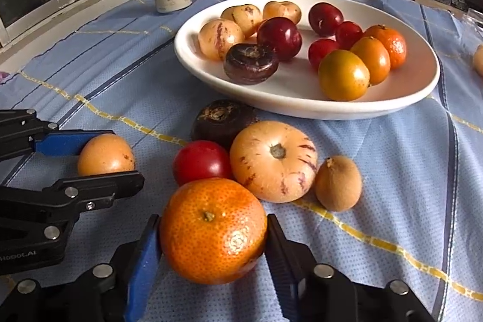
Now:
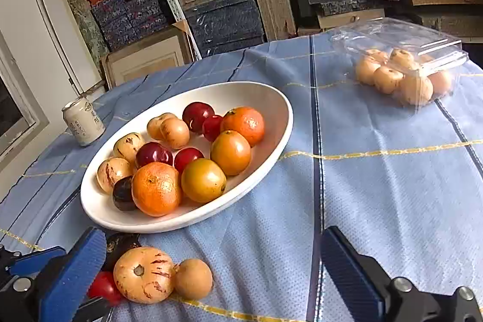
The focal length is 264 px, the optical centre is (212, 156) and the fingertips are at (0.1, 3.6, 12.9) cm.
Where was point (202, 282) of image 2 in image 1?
[357, 189]
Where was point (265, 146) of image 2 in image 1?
[405, 75]
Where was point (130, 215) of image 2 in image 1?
[246, 85]
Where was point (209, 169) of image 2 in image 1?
[357, 66]
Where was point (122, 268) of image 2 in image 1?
[256, 141]
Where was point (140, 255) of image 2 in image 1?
[283, 132]
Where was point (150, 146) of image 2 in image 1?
[282, 21]
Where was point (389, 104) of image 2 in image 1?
out of view
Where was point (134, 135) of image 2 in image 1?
[255, 7]
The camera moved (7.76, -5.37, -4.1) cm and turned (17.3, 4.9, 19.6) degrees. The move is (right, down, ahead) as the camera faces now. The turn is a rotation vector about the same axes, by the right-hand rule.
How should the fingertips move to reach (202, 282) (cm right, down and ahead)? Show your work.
Match in image 1: (357, 189)
Lens distortion: too large to triangulate
Estimated depth ≈ 15.8 cm
Right of the camera ≈ -0.6 cm
Down from the camera ≈ 8.2 cm
From the fingertips = (right, down, depth) − fingertips = (-0.6, 8.2, 15.8) − (0.1, 3.6, 12.9) = (-0.7, 4.6, 2.9) cm
Between the fingers? no
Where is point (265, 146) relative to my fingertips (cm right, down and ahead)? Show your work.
Match in image 1: (405, 75)
Lens distortion: too large to triangulate
Estimated depth ≈ 25.3 cm
Right of the camera = (x − centre x) × depth ÷ focal length = (265 − 212) × 25.3 ÷ 264 = 5.1 cm
Down from the camera = (y − centre y) × depth ÷ focal length = (146 − 156) × 25.3 ÷ 264 = -1.0 cm
From the fingertips = (right, down, depth) − fingertips = (5.1, -1.0, 25.3) − (0.1, 3.6, 12.9) = (5.0, -4.6, 12.4) cm
Between the fingers? no
